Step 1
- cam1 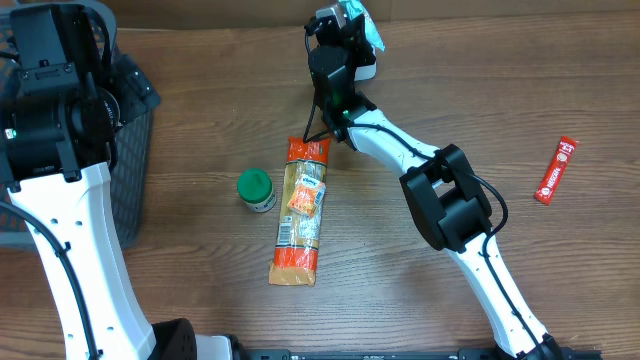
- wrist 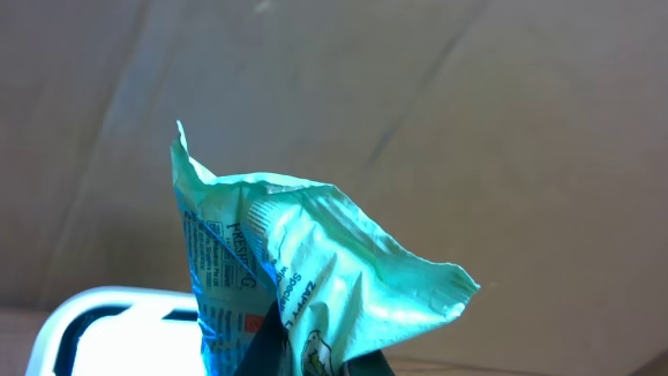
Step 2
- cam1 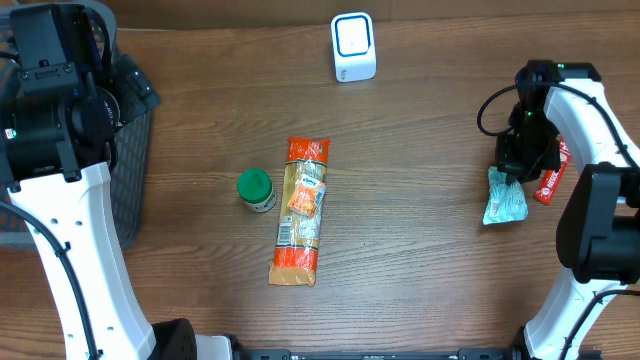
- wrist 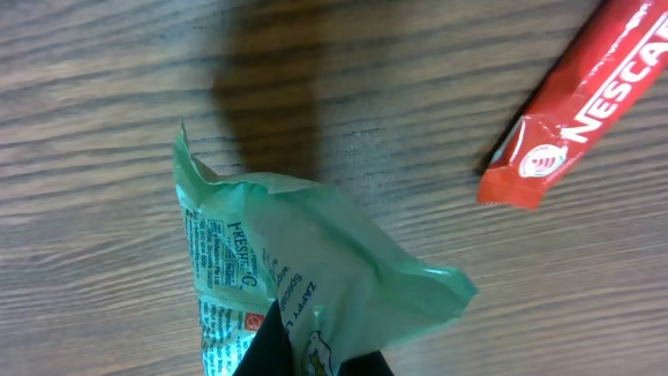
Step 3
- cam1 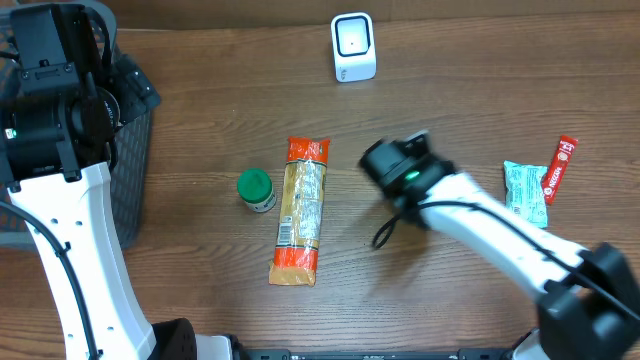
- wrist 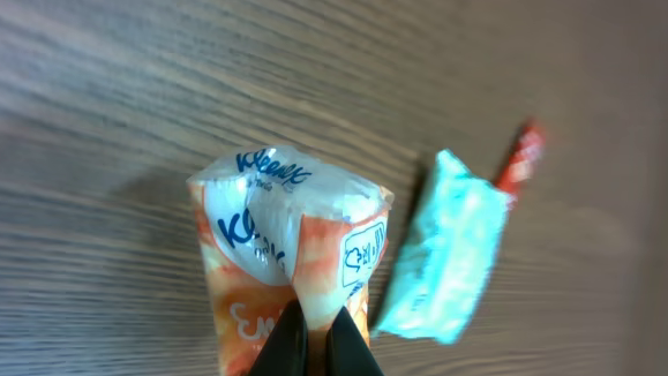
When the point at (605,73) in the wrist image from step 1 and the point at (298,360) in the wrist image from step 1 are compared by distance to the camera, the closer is the point at (298,360) in the wrist image from step 1.
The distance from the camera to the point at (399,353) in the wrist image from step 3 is 0.279 meters.
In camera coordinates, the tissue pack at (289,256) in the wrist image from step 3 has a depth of 0.086 meters.
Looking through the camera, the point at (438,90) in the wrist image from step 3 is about 0.274 meters away.
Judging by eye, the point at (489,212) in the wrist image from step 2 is 0.157 meters from the camera.
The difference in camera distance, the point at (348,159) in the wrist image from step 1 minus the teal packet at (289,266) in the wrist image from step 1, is 0.145 meters.
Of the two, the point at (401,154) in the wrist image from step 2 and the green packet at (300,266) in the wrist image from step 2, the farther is the point at (401,154) in the wrist image from step 2.
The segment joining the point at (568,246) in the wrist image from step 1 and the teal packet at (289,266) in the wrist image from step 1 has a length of 0.344 meters.
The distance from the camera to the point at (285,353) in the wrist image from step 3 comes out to 0.066 meters.
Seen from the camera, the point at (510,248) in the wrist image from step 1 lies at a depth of 0.318 meters.
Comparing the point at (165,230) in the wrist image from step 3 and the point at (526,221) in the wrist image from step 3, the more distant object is the point at (526,221) in the wrist image from step 3.
